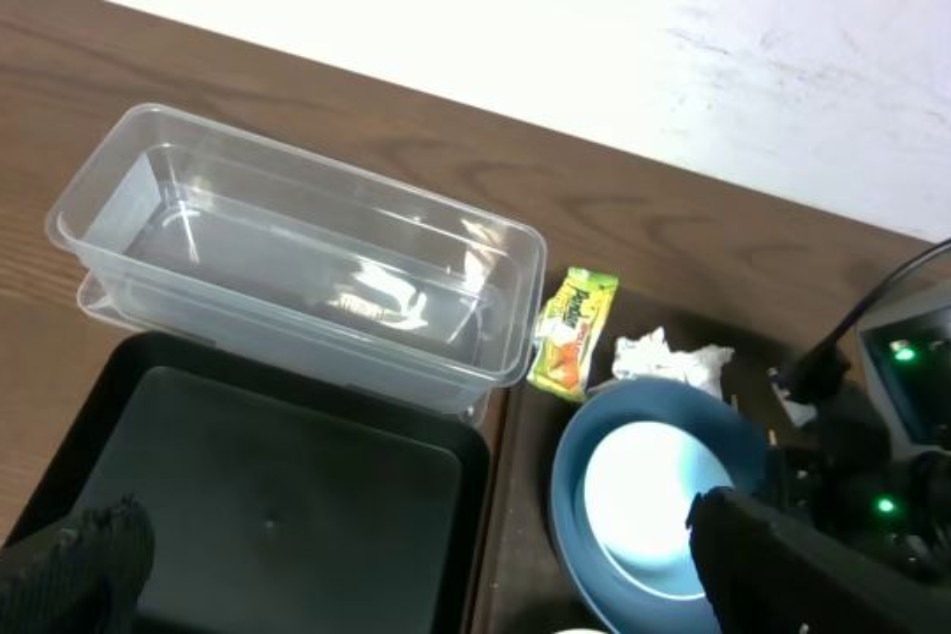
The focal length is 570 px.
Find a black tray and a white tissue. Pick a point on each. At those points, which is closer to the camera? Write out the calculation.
Black tray: pixel (305, 485), depth ~ 40.3 cm
White tissue: pixel (643, 358), depth ~ 48.5 cm
Depths: 40.3 < 48.5
Answer: black tray
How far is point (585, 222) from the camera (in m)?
0.580
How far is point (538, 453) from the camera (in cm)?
44.8
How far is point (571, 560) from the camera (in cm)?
40.4
